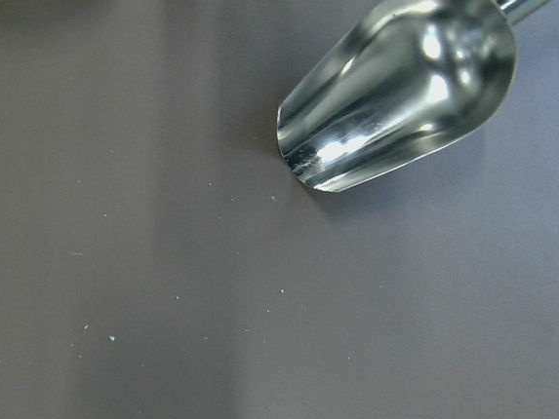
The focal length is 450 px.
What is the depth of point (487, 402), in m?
0.287
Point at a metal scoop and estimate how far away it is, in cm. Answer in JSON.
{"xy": [420, 72], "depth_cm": 28.0}
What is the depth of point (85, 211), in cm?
30.8
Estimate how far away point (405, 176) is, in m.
0.300
